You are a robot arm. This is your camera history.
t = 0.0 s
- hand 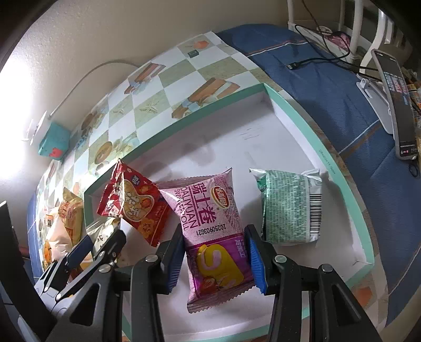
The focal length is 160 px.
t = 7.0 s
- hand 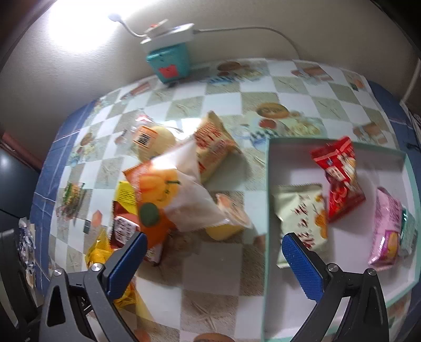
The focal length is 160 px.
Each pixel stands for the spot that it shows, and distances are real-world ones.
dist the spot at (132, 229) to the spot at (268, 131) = 21.9 cm
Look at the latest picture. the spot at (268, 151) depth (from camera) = 17.5 cm
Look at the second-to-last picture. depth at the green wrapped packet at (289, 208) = 12.0 cm
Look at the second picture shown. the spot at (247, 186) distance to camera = 19.6 cm
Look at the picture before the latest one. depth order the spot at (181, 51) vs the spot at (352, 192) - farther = The spot at (181, 51)
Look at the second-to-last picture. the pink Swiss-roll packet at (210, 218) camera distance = 10.4 cm
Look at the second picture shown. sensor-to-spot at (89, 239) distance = 21.1 cm
